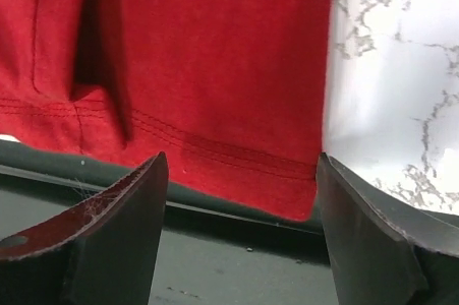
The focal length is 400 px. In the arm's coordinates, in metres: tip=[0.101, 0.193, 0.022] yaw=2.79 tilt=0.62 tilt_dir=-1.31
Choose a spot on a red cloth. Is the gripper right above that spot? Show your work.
Red cloth: at (122, 12)
Where the gripper would land: (247, 157)
Error right in the image ≈ -0.051 m
Error up in the image ≈ 0.053 m
Image right, in the arm's axes = (cos(yaw), sin(yaw)) = (cos(2.79), sin(2.79)) = (-0.939, 0.344)
Image up, in the arm's axes = (-sin(yaw), cos(yaw)) = (-0.344, -0.939)
Move = error right × image right + error up × image up = -0.051 × (-0.939, 0.344) + 0.053 × (-0.344, -0.939) = (0.030, -0.067) m
Goal = tip + move = (0.101, 0.193) + (0.030, -0.067) = (0.131, 0.126) m
Length of the move = √(0.030² + (-0.067)²) = 0.073 m
Lined up (within 0.02 m)? 0.073 ≥ 0.02, so no
